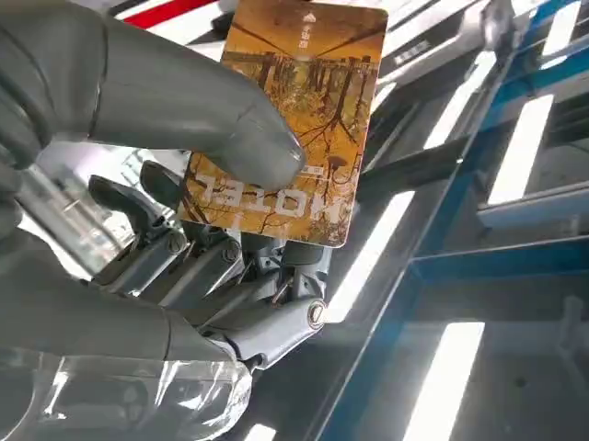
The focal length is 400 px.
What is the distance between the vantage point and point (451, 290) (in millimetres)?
2358

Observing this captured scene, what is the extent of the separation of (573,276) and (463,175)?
45.24 inches

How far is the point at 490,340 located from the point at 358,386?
696mm

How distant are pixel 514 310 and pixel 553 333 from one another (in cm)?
22.3

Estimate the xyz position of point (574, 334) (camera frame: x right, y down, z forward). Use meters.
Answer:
(1.256, 0.514, 1.764)

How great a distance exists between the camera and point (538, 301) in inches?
78.20

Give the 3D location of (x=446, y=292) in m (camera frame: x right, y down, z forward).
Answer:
(0.907, 0.431, 2.364)

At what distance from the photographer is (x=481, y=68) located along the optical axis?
14.174ft

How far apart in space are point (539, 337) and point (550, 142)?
1.759 metres

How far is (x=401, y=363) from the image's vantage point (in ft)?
7.054

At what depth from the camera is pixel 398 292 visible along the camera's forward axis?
2.352 m

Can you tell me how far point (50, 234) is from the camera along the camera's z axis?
254.9 centimetres

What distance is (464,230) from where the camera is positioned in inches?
106.51

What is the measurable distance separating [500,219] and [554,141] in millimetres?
993

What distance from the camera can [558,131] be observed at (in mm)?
2932

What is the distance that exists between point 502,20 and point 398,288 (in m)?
3.580

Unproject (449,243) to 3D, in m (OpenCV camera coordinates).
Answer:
(1.048, 0.159, 2.687)

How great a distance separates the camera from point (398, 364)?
2.152m
